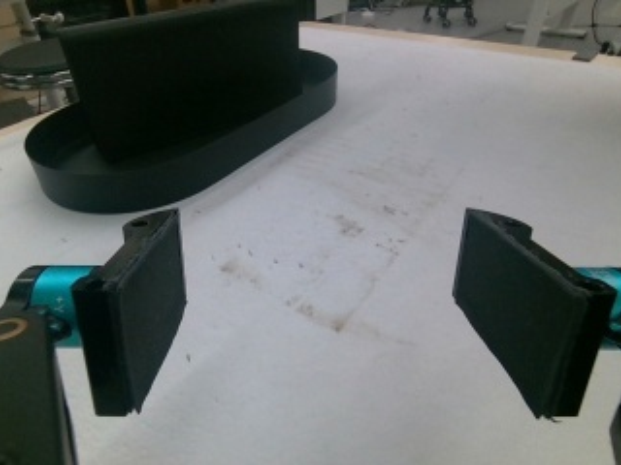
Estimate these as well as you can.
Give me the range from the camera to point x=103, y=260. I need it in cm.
Approximately 23 cm.

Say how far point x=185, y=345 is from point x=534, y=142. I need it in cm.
roughly 31 cm

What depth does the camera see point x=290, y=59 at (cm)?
Depth: 37 cm.

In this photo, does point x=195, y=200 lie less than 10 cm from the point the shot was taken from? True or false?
False.

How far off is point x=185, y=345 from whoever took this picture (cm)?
I'd estimate 18 cm.

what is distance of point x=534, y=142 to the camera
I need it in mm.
344 mm.

